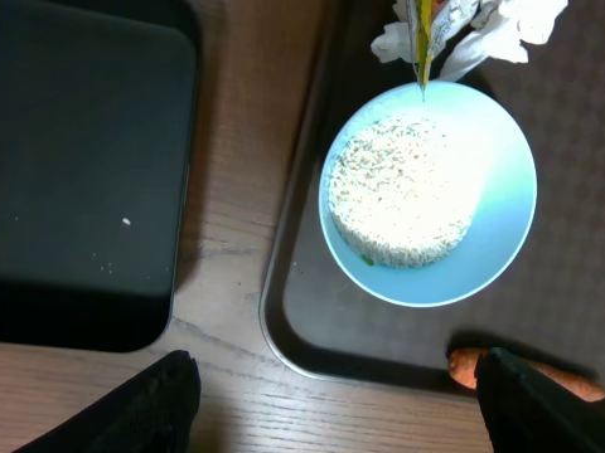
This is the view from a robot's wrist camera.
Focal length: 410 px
Q: How far do the fingertips need to slide left or right to match up with the carrot located at (459,360)?
A: 3.3 in to the right or so.
Q: Is the carrot located at (459,360) beyond where the jaws end up after a 10 in advance along their pointing direction? Answer yes or no.
A: No
